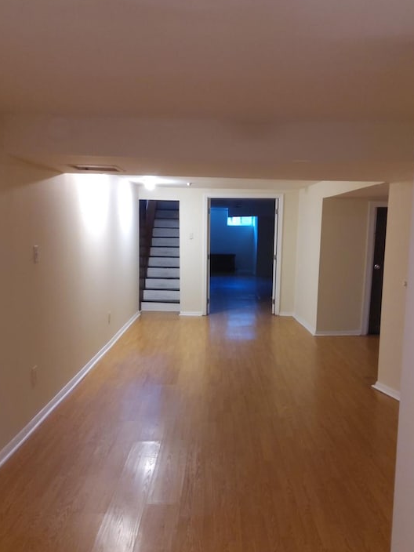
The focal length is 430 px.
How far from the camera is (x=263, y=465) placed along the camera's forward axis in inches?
107

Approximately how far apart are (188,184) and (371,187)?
3.01 meters

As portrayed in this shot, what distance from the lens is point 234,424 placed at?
10.8 feet

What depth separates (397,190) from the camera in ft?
12.6

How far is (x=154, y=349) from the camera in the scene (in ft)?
17.6

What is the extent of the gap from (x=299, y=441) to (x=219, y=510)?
0.99 meters

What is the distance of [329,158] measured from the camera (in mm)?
2681

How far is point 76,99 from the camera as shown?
2.32 meters

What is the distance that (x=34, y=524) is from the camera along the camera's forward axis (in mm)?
2118

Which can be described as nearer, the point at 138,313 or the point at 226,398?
the point at 226,398

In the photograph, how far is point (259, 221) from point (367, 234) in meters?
7.23

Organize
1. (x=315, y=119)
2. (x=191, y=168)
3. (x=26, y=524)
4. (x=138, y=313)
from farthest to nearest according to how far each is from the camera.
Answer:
(x=138, y=313) > (x=191, y=168) > (x=315, y=119) > (x=26, y=524)

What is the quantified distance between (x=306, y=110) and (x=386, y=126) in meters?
0.59

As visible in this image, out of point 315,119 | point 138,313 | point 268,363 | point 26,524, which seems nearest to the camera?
point 26,524

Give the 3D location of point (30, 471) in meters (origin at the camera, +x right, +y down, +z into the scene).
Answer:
(-1.08, 1.19, 2.59)

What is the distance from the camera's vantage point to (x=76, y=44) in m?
1.63

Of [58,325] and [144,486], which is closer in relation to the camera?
[144,486]

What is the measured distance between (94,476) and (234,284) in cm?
917

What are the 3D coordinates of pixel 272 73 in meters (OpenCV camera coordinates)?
(0.28, -0.85, 1.87)

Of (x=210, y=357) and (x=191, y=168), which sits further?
(x=210, y=357)

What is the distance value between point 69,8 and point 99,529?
220 centimetres

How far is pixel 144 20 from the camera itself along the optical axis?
1436mm

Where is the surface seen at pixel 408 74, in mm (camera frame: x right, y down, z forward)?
(840, -837, 1834)
